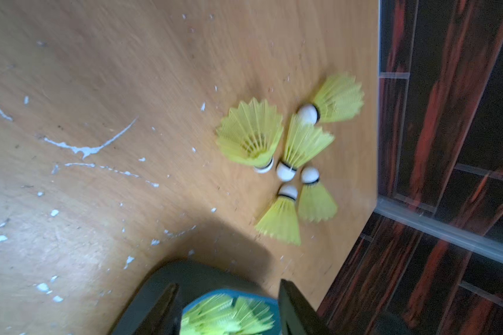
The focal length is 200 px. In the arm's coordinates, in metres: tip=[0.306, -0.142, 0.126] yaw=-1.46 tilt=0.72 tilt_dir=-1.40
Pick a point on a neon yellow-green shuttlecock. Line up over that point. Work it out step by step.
Neon yellow-green shuttlecock: pixel (337, 101)
Where the gripper would land: (137, 193)
Error right in the picture ≈ 0.255 m
Error up in the picture ≈ 0.061 m
Picture right, in the arm's axes = (cos(yaw), sin(yaw)) = (cos(-1.46), sin(-1.46)) = (0.111, -0.994)
Picture up, in the arm's axes = (-sin(yaw), cos(yaw)) = (0.994, 0.111)
Move = error right × picture right + error up × picture up = 0.255 × (0.111, -0.994) + 0.061 × (0.994, 0.111) = (0.089, -0.247) m
Goal = tip + move = (0.306, -0.142) + (0.089, -0.247) = (0.395, -0.389) m
Length of the move = √(0.089² + (-0.247)²) = 0.263 m
Lined up already (within 0.02 m)? 0.263 ≥ 0.02, so no
